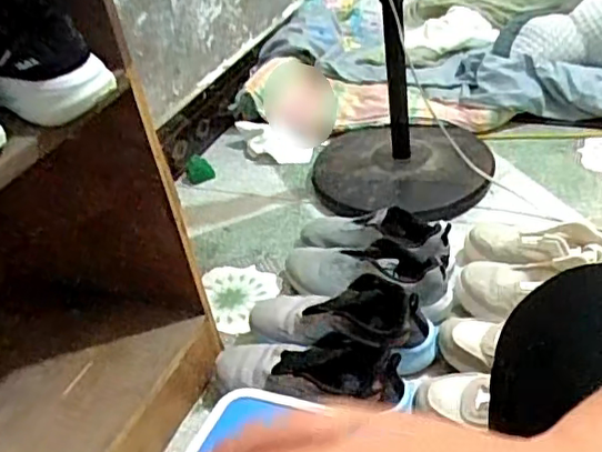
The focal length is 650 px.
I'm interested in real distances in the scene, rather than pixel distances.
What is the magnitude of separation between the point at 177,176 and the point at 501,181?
687mm

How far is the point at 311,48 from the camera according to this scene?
1.69 m

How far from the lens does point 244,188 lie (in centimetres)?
141.7

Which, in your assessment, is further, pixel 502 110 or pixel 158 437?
pixel 502 110

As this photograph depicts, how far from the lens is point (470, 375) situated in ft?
2.71

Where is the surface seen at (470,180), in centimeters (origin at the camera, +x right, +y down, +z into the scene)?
(31.6, -8.5, 119.8)

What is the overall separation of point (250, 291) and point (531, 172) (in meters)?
0.60

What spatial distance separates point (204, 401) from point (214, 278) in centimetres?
28.2

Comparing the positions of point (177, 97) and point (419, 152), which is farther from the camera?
point (177, 97)

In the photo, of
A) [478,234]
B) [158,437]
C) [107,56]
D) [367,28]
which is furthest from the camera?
[367,28]

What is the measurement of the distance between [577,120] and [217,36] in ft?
2.72

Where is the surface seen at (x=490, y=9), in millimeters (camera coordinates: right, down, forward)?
(468, -534, 1608)

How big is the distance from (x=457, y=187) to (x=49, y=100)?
772mm

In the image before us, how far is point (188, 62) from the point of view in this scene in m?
1.48

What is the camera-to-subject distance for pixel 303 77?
5.379 ft

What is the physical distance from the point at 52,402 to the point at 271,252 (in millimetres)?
482

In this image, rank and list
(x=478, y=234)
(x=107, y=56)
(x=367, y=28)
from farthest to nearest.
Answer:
(x=367, y=28) → (x=478, y=234) → (x=107, y=56)

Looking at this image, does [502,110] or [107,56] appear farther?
[502,110]

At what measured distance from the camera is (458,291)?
1.00 metres

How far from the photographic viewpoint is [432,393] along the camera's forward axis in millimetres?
808

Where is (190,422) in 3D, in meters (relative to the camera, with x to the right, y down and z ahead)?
(-0.155, 0.278, 0.926)

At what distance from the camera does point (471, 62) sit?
4.769ft

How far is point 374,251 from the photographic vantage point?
3.424 feet
